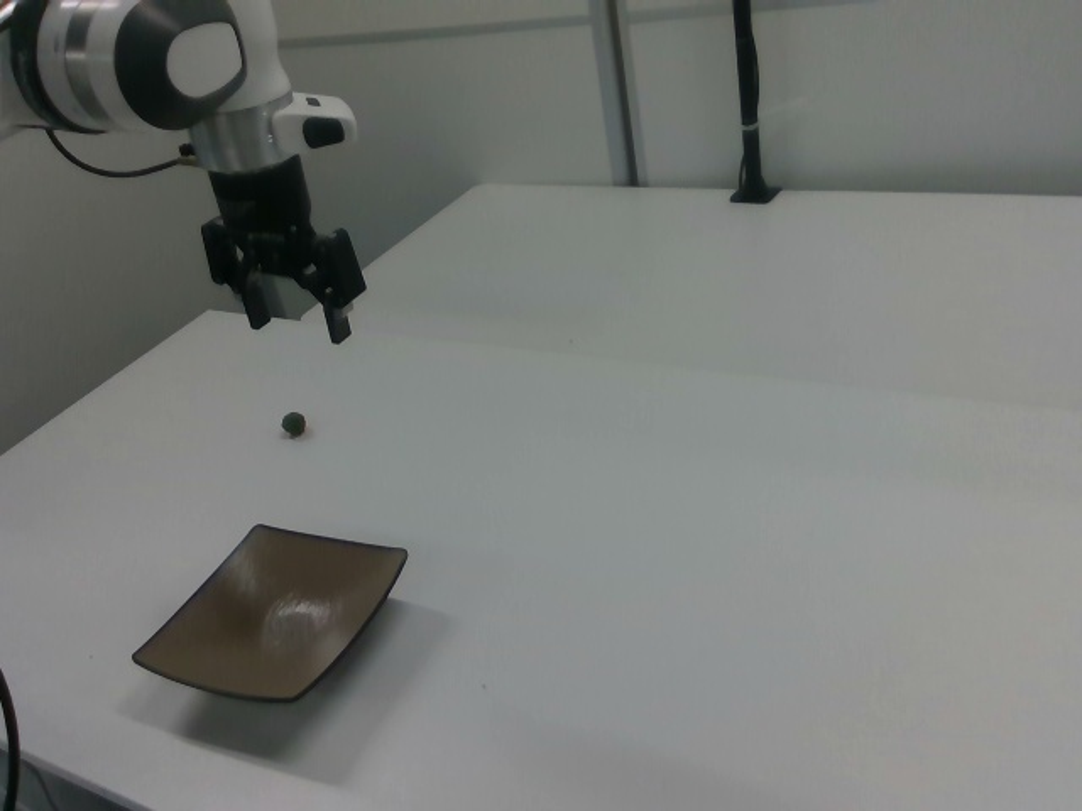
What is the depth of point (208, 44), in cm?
71.4
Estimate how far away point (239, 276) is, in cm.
91.3
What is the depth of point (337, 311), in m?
0.897
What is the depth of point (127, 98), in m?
0.689
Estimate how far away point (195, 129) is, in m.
0.802
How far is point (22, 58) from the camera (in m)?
0.709
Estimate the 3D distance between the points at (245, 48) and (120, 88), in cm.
11.6
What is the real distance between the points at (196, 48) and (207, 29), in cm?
1.6
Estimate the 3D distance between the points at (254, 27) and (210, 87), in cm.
7.8
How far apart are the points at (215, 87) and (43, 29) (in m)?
0.117
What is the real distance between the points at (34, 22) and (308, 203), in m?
0.243
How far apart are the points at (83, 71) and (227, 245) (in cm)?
24.2
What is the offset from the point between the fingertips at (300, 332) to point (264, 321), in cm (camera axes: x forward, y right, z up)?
1.8, -3.8, 1.1
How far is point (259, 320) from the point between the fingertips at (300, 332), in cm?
4.4
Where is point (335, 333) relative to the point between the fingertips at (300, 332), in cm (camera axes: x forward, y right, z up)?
-3.3, 3.9, -0.4
